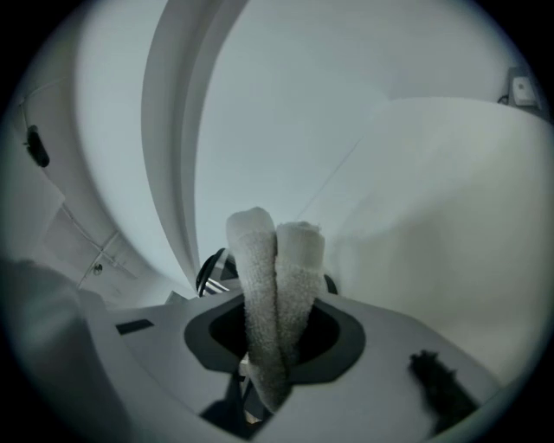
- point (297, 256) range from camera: 8 centimetres
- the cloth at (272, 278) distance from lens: 8 centimetres
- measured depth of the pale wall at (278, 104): 33 centimetres
